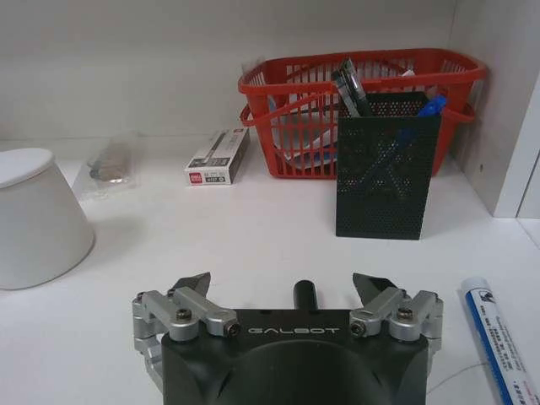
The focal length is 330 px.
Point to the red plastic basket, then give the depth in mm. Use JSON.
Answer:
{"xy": [390, 83], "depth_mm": 301}

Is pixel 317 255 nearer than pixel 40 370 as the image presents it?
No

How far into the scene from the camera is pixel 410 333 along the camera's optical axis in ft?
0.389

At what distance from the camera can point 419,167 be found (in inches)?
9.99

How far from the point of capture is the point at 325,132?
0.354 m

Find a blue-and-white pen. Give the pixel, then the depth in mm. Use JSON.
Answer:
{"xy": [498, 337], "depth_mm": 188}

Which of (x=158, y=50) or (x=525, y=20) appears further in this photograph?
(x=158, y=50)

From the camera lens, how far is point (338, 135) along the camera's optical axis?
0.257 m

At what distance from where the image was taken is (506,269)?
247mm

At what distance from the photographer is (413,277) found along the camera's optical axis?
9.86 inches

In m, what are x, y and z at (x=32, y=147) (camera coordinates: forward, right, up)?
(0.618, -0.441, 0.110)

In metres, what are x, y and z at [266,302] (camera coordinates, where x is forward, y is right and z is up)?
(0.244, 0.000, -0.072)

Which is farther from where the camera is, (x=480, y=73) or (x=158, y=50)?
(x=158, y=50)

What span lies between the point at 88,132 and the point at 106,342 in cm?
51.2

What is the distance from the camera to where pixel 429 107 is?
232 mm

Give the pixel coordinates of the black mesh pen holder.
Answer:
(386,165)

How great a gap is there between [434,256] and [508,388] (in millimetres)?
112

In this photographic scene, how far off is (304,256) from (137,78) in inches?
17.39

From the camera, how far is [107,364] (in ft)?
0.700

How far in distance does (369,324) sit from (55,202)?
0.271 m
